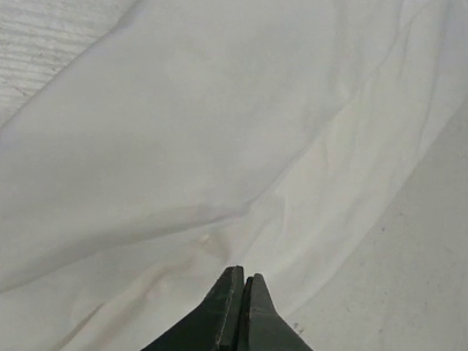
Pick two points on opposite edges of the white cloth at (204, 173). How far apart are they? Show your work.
Actual size ≈ 21.5 cm
Edges: (88, 50), (315, 290)
Apparent size = √((315 - 88)² + (290 - 50)²) = 330 px
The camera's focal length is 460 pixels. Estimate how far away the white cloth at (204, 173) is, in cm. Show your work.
Distance = focal length · actual size / apparent size = 460 · 21.5 / 330 = 30.0 cm
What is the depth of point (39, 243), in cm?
23.6
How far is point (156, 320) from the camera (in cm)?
27.6
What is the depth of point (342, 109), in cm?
31.3
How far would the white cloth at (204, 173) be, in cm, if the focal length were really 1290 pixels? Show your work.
Distance = focal length · actual size / apparent size = 1290 · 21.5 / 330 = 84.0 cm
